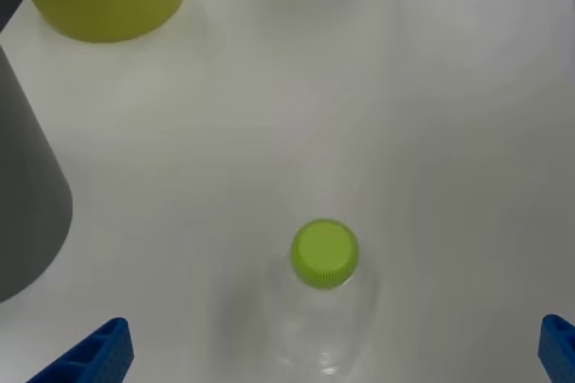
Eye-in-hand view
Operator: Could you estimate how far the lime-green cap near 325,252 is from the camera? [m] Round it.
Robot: 0.25m.
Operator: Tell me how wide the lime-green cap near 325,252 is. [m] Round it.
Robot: 0.03m.
